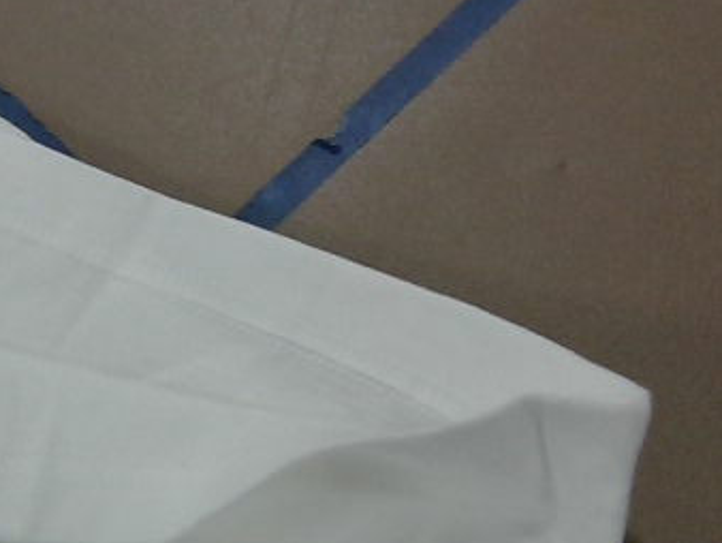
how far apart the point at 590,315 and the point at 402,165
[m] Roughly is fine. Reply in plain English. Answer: As the crow flies, the point at 590,315 to the point at 402,165 is 0.05 metres.
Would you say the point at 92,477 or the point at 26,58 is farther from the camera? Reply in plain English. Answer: Comparing how far the point at 92,477 and the point at 26,58 are from the camera, the farther is the point at 26,58.
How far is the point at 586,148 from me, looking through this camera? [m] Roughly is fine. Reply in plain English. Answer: From where the picture was taken, the point at 586,148 is about 0.22 metres away.
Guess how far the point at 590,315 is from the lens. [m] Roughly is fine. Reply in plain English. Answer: From where the picture was taken, the point at 590,315 is about 0.21 metres away.
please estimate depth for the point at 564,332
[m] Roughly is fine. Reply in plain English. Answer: The point at 564,332 appears at a camera distance of 0.21 metres.
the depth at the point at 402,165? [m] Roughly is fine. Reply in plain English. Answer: The distance from the camera to the point at 402,165 comes out to 0.23 metres.
